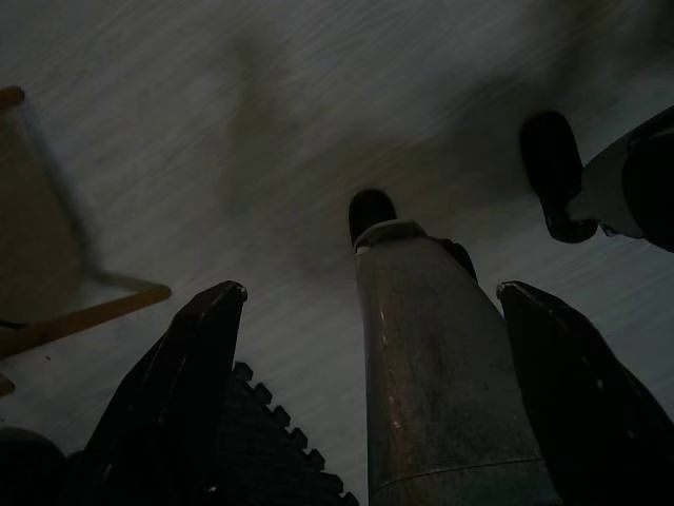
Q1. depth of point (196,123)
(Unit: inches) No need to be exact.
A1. around 23 inches

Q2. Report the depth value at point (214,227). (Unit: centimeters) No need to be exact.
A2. around 61 centimeters

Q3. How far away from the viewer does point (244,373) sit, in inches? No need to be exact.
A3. around 26 inches

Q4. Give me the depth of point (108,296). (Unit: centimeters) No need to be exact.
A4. around 64 centimeters

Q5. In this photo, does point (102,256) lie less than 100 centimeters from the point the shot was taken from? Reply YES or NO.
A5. YES

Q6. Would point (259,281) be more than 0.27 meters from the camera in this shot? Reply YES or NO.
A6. YES

